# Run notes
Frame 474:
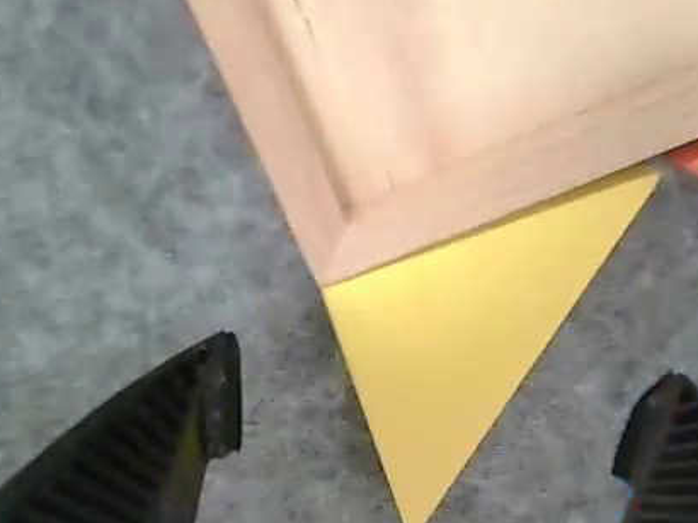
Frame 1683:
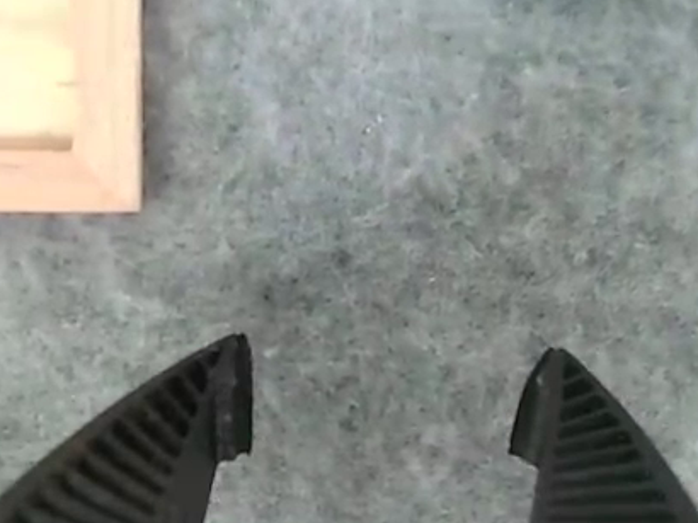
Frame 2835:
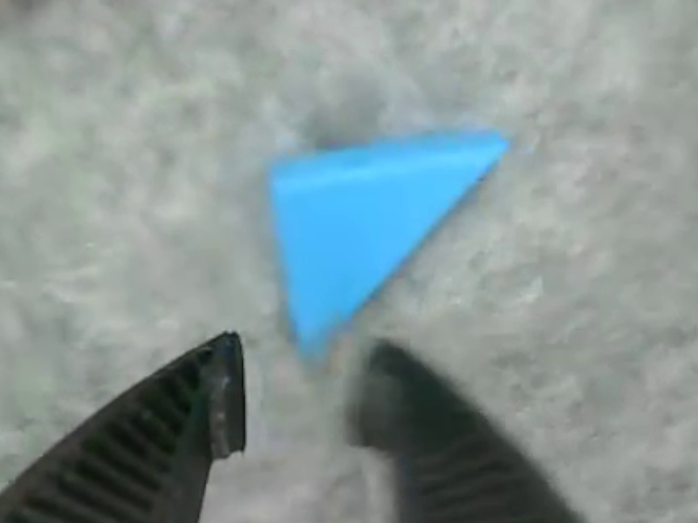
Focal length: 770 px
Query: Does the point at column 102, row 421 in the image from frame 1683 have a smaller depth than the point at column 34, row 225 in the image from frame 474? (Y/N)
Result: Y
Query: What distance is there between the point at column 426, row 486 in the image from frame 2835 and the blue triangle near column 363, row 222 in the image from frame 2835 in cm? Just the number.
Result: 3.9
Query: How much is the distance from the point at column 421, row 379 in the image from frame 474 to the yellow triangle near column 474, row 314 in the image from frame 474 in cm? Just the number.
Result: 1.7
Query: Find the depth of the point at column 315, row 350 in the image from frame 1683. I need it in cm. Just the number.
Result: 14.0
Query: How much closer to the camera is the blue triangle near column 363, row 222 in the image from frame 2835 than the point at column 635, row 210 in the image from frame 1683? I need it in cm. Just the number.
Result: 3.3
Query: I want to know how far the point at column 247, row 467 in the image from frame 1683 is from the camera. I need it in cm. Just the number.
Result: 14.0
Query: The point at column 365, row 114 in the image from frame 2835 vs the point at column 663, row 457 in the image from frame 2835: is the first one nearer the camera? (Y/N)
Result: Y
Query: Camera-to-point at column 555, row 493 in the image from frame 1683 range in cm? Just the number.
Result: 9.7
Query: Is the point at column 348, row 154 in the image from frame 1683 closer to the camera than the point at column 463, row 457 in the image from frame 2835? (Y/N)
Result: N
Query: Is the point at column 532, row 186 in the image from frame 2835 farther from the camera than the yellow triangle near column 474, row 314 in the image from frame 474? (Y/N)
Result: N
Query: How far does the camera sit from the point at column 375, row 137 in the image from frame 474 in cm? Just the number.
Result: 14.5
